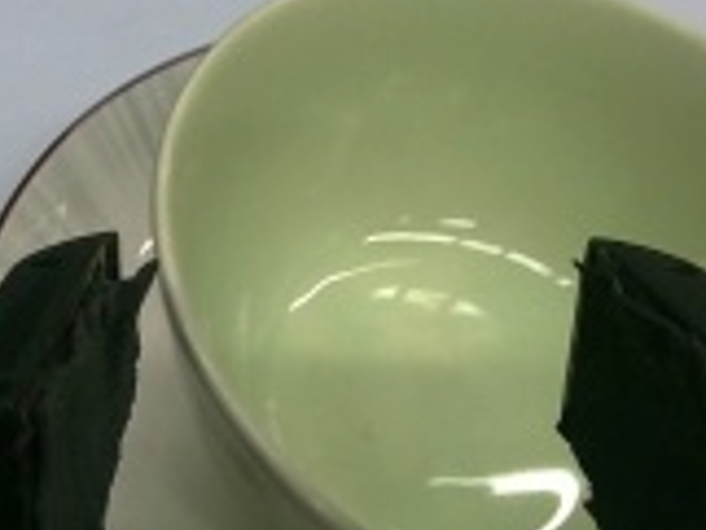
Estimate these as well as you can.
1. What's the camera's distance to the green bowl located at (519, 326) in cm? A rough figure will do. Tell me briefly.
Roughly 21cm.
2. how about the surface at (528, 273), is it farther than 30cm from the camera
Nope.
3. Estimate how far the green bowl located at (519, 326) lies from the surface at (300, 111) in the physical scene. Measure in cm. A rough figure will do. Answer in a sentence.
My estimate is 7cm.
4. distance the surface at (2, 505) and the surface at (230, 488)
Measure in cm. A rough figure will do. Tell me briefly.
About 11cm apart.
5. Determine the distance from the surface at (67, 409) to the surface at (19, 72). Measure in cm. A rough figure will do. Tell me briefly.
About 18cm.
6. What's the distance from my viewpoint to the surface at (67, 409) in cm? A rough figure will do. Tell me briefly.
8cm, roughly.
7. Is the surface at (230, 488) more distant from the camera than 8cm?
Yep.
